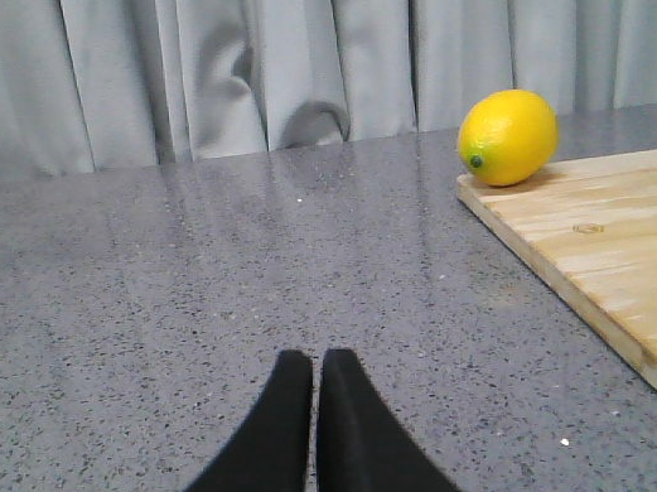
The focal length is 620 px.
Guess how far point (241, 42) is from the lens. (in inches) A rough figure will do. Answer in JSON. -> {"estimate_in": 28}
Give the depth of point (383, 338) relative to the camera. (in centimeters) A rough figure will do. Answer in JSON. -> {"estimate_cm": 32}
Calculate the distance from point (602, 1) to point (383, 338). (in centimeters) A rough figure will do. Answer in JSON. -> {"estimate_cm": 59}
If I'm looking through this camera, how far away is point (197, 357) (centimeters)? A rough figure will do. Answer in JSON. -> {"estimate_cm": 32}
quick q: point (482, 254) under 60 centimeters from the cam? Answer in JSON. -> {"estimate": true}
